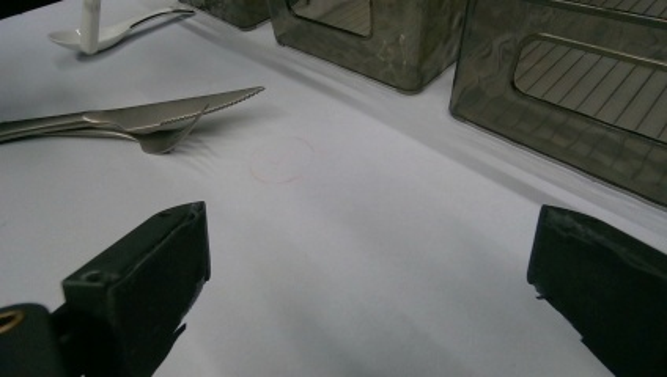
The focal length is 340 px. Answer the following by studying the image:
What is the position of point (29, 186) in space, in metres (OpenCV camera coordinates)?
(-0.194, -0.001, 0.217)

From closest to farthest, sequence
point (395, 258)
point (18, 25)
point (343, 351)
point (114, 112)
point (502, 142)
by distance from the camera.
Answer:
point (343, 351) < point (395, 258) < point (502, 142) < point (114, 112) < point (18, 25)

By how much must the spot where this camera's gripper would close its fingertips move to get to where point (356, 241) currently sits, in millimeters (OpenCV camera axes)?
(2, 19, 52)

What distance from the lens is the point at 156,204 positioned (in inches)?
7.67

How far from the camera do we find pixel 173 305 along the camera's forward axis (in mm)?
68

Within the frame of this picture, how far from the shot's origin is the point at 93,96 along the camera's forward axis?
0.281 m

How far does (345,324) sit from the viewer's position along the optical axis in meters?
0.139

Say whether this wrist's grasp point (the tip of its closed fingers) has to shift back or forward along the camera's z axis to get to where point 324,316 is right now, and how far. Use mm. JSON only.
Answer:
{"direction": "forward", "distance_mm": 30}

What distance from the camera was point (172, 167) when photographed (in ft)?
0.701

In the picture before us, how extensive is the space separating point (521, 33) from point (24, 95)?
37.9 centimetres

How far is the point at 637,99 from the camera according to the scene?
202mm

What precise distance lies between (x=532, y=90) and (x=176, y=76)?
271 millimetres

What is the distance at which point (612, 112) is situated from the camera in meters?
0.198

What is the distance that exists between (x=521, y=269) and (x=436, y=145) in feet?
0.273

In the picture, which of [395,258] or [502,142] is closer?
[395,258]

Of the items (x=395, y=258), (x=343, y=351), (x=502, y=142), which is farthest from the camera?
(x=502, y=142)

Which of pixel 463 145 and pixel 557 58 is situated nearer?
pixel 463 145

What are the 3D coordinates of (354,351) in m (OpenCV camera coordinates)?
(0.008, 0.063, 0.132)

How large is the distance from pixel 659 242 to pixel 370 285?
0.125 metres

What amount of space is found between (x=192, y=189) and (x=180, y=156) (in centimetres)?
3.4

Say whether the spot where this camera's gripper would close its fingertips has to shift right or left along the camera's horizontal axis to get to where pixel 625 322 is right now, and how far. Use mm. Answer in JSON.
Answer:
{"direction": "right", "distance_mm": 45}

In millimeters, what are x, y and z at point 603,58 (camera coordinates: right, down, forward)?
(186, -90, 234)

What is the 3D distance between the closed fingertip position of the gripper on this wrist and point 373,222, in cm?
6.0

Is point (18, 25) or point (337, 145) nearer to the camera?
point (337, 145)

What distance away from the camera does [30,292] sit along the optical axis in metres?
0.166

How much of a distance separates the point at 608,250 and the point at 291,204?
14.0 centimetres

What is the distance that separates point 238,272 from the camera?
16.1 centimetres
